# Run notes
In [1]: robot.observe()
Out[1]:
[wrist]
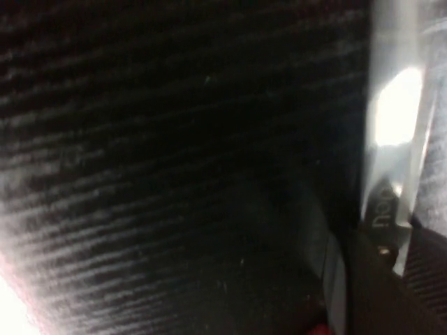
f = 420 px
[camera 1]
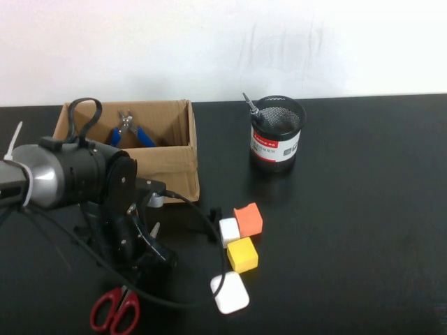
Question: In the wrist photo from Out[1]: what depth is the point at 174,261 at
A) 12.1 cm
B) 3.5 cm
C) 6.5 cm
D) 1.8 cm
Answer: A

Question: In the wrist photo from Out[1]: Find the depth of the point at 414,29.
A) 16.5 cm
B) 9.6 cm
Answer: B

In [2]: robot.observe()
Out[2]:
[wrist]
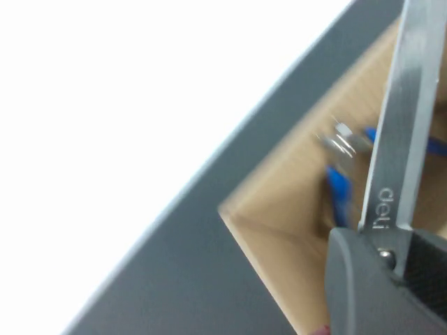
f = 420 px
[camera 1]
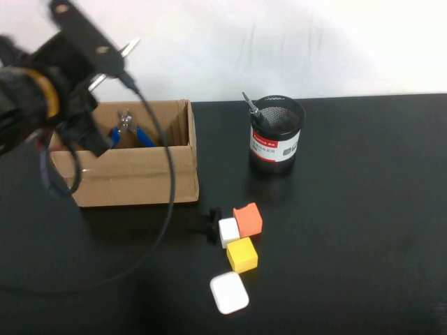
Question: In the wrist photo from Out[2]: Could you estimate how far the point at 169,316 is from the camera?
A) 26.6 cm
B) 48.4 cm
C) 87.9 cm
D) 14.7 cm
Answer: B

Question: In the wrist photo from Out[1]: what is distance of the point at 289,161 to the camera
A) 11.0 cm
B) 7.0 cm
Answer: A

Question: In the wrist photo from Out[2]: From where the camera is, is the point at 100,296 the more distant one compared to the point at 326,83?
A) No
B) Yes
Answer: B

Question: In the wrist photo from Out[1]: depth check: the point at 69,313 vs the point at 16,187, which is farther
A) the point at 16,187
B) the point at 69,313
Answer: B

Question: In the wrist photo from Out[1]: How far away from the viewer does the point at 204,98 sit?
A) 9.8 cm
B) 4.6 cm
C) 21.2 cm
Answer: A

